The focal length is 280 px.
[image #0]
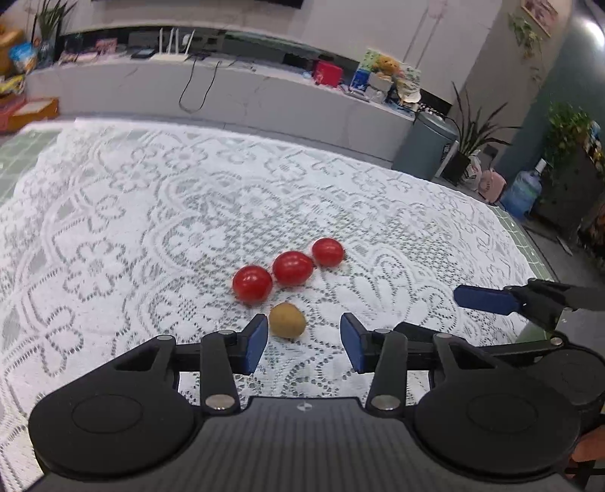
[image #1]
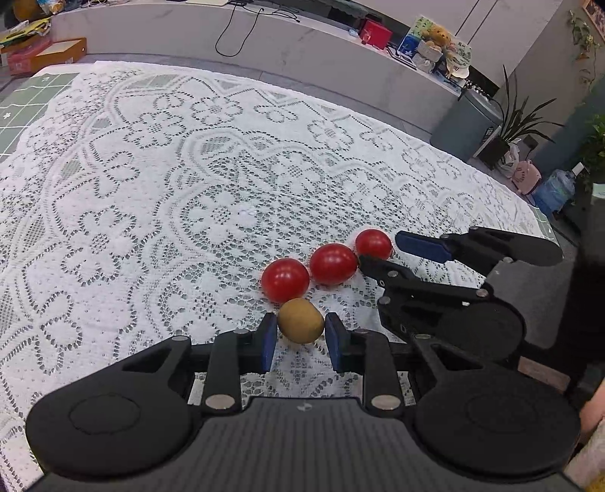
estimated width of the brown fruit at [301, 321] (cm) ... 2.7
